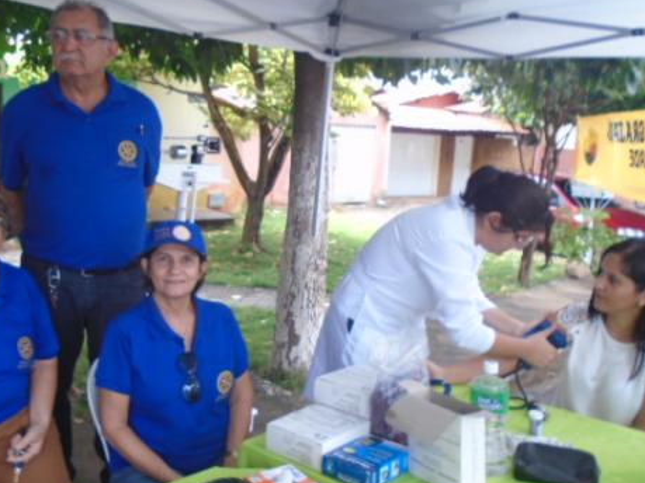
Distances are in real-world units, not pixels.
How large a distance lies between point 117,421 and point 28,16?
126 inches

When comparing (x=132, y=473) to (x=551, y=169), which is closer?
(x=132, y=473)

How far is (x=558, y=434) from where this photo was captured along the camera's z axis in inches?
83.2

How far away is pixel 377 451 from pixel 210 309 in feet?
2.85

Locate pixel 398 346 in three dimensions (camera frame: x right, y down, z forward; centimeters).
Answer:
(25, 35, 221)

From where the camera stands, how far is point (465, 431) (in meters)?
1.51

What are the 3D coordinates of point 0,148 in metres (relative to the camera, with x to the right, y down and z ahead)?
(-1.32, -0.38, 2.70)

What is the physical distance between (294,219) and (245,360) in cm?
234

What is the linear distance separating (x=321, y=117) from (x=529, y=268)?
538 centimetres

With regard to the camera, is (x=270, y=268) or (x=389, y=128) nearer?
(x=270, y=268)

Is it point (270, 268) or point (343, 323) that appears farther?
point (270, 268)

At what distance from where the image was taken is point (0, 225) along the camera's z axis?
2.13 m

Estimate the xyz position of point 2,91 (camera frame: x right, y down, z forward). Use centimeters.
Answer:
(-577, -270, 1183)

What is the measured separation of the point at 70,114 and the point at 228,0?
108 centimetres

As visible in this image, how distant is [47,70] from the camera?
509 cm

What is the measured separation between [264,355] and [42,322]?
3.21m

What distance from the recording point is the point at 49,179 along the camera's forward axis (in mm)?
2576

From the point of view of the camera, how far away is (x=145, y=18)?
3550mm

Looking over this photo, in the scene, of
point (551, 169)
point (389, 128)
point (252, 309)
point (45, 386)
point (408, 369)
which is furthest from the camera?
point (389, 128)

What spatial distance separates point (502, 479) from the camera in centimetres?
174

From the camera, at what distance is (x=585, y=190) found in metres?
11.6

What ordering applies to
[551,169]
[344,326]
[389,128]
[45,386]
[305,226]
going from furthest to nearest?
[389,128], [551,169], [305,226], [344,326], [45,386]

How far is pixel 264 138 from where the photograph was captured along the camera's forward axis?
9893 millimetres
